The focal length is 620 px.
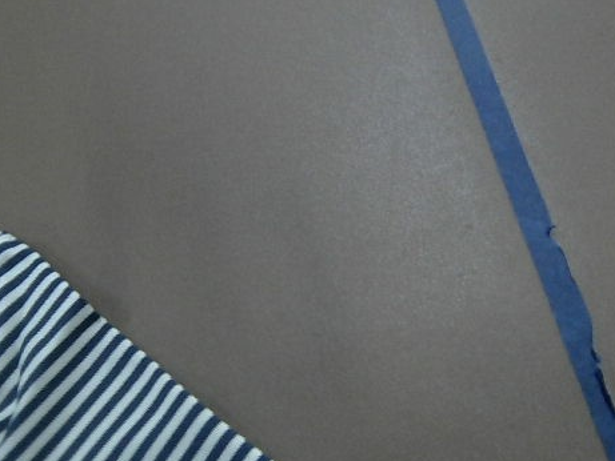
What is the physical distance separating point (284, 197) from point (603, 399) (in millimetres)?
118

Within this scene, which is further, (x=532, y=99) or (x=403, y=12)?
(x=403, y=12)

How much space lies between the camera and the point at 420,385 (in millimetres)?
181

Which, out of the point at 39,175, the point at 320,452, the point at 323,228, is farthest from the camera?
the point at 39,175

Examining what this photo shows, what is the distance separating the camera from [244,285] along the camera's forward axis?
0.669 feet

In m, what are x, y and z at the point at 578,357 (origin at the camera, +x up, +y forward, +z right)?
(-0.037, 0.178, 0.080)

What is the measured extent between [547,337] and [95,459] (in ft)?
0.463

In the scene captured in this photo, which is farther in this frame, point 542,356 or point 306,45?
point 306,45

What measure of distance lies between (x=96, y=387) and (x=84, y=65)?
0.132 meters

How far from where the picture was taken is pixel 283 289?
20.1cm

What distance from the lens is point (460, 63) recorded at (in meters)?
0.227

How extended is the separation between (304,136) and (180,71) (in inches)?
2.37

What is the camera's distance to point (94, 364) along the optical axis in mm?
200

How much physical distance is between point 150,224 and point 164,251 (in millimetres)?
12

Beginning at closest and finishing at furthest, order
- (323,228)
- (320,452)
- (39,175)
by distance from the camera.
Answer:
(320,452) < (323,228) < (39,175)

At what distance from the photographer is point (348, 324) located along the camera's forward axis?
193mm

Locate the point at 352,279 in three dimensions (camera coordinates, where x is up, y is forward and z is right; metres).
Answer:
(-0.016, 0.199, 0.015)

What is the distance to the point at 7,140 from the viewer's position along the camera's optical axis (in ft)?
0.804

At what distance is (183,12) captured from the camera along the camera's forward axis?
0.258 metres

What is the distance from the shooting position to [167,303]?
206 millimetres

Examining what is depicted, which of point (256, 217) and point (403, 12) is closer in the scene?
point (256, 217)

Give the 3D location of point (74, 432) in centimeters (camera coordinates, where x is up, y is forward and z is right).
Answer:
(-6.2, 19.0, -7.2)

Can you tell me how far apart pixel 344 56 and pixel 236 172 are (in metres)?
0.062
